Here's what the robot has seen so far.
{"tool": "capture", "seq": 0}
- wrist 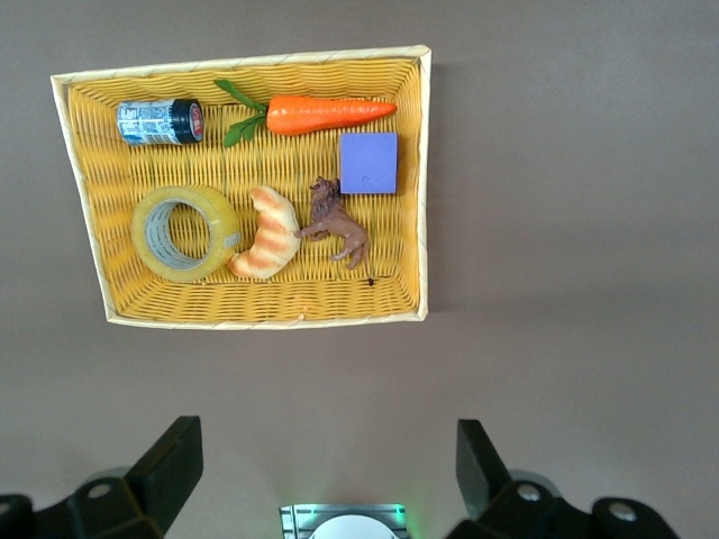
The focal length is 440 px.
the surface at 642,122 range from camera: 49.6 cm.
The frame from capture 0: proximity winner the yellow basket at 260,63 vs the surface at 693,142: The yellow basket at 260,63.
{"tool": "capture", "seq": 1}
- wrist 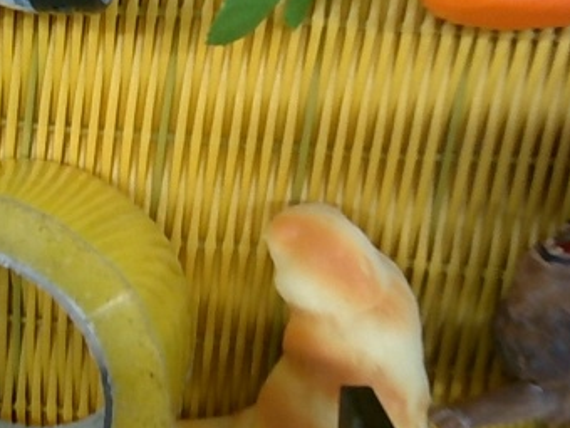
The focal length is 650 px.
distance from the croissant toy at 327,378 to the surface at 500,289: 6.8 cm.
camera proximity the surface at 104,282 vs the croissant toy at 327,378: The surface at 104,282.
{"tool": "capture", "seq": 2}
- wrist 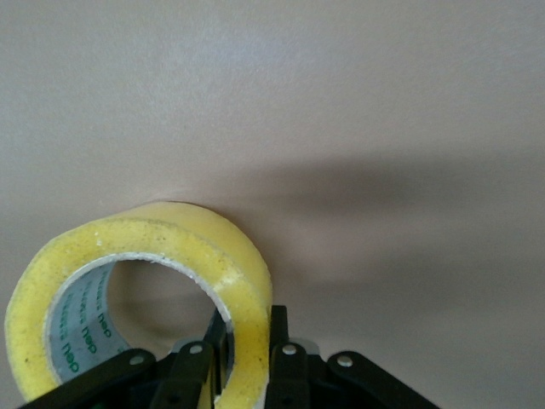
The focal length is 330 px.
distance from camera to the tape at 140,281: 18.6 cm.
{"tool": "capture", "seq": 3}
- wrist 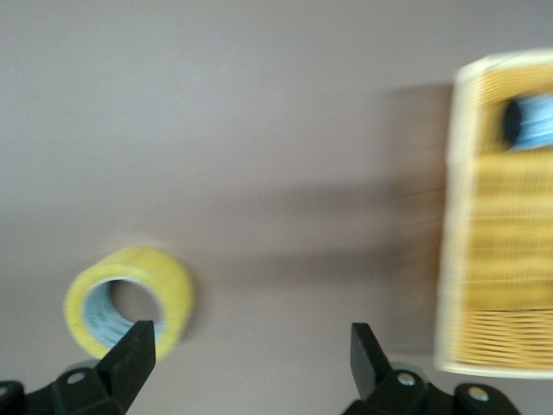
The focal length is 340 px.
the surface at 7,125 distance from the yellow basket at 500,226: 50.3 cm.
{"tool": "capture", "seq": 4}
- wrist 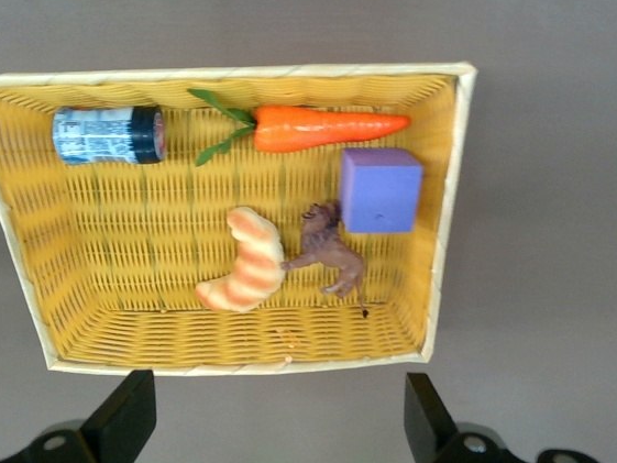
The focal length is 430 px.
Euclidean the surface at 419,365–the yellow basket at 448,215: 24.3 cm.
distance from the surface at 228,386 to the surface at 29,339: 23.2 cm.
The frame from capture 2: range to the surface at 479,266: 17.6 cm.
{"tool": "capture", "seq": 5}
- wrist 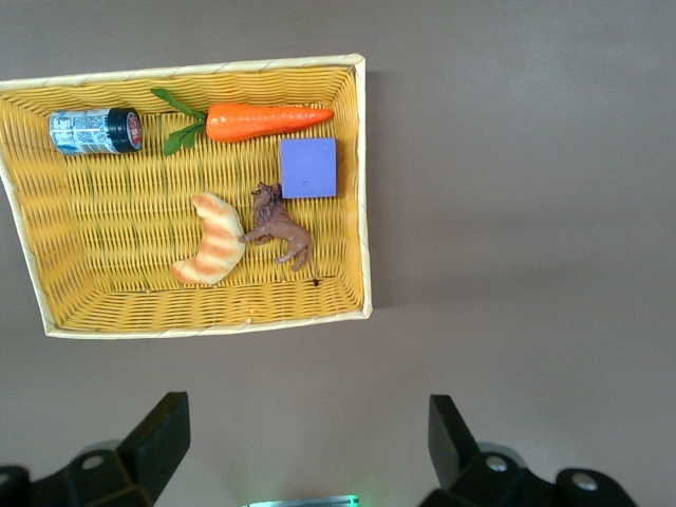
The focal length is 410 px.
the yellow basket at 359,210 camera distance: 45.2 cm.
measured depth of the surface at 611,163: 51.9 cm.
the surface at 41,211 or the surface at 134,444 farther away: The surface at 41,211.
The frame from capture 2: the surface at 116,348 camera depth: 17.0 cm.
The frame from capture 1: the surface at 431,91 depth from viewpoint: 20.4 cm.
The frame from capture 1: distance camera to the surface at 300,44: 19.8 cm.
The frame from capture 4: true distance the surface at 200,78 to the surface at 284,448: 49.0 cm.
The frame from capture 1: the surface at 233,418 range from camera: 21.9 cm.
